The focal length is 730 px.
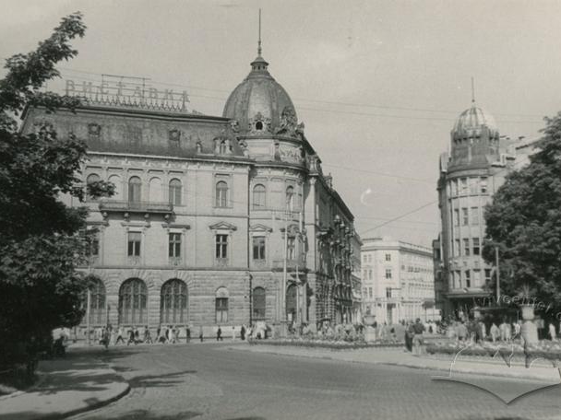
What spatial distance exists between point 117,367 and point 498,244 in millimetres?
25966

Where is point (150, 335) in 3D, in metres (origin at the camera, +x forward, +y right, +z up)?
(56.45, -10.06, -9.77)

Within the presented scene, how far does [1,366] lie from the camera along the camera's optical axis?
1971cm

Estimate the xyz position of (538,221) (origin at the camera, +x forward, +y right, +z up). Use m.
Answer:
(41.67, 14.73, -0.66)

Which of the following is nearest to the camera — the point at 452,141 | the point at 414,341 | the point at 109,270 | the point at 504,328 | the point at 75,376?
the point at 75,376

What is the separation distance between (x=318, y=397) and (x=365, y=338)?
2441cm

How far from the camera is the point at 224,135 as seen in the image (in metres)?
61.4

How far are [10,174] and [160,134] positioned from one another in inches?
1693

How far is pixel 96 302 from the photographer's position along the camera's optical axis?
186 ft

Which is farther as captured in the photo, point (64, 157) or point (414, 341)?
point (414, 341)

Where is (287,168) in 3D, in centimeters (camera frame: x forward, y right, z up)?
(6247, 59, 360)

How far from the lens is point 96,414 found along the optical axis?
1503 cm

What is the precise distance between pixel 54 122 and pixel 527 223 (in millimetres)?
36274

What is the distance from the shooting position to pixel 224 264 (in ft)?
197

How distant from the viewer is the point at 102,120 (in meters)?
58.9

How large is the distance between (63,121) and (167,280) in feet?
49.8

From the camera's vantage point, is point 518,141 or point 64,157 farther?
point 518,141

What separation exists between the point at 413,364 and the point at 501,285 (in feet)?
71.3

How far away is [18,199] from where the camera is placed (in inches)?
707

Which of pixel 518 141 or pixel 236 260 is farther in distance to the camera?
pixel 518 141

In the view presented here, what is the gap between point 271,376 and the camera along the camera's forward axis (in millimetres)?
22124

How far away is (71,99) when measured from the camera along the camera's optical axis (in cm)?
1964

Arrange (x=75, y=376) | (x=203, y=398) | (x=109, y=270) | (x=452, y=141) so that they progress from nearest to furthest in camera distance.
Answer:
1. (x=203, y=398)
2. (x=75, y=376)
3. (x=109, y=270)
4. (x=452, y=141)
